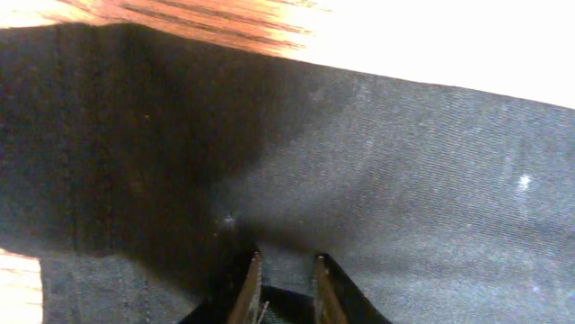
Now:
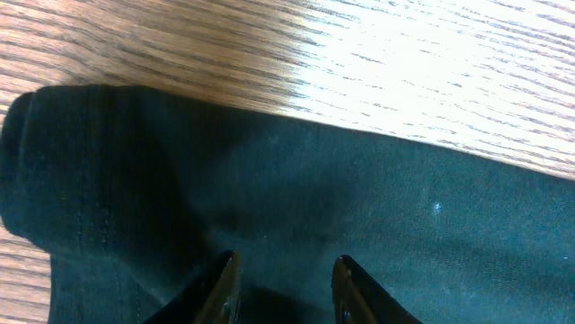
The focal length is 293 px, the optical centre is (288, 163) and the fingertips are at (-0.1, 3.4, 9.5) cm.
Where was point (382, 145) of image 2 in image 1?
[458, 100]
